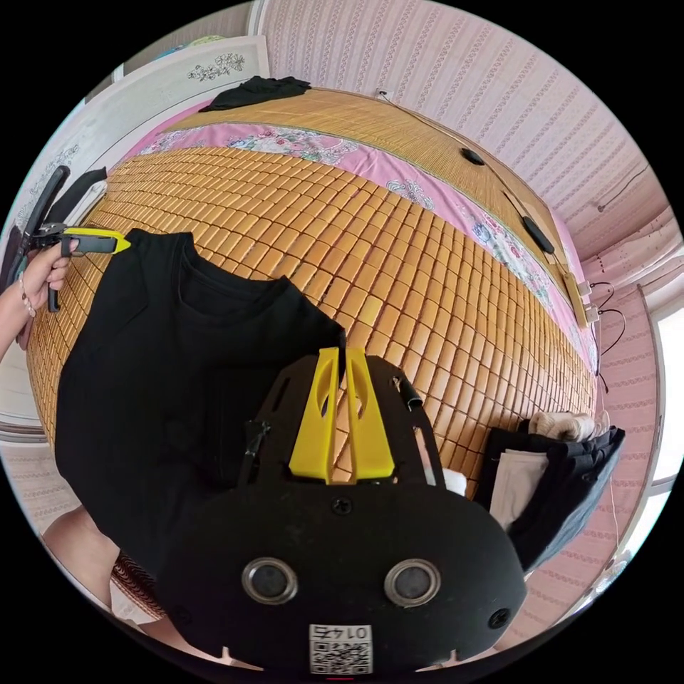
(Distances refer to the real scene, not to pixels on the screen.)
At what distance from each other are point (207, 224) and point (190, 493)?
1.154 ft

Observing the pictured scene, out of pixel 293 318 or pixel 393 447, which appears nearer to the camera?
pixel 393 447

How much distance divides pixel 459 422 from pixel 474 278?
223 mm

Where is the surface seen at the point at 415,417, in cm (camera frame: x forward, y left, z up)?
(7.4, -2.9, -2.7)

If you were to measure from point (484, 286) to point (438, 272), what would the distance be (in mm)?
97

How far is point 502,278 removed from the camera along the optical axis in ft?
0.95

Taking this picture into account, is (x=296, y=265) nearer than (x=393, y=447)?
No

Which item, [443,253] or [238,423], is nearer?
[238,423]

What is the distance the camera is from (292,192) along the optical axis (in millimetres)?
252

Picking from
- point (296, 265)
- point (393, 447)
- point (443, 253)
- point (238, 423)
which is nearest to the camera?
point (393, 447)

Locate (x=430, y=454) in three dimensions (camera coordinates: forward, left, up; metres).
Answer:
(0.062, -0.031, -0.038)

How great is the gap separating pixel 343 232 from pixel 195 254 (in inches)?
7.98

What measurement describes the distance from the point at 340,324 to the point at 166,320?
21.0 cm

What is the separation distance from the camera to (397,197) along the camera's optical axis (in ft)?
0.94

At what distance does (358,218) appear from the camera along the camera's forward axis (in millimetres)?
259

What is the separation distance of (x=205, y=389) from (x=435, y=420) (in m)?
0.26

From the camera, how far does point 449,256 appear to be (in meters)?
0.27

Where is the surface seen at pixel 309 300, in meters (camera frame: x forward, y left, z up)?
(0.218, 0.038, 0.054)

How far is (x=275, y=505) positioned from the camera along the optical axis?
1.69 inches

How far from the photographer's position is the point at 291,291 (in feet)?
0.68

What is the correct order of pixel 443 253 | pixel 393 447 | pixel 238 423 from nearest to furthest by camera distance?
pixel 393 447
pixel 238 423
pixel 443 253

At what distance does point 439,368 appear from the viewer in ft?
0.74

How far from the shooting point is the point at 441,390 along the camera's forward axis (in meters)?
0.22
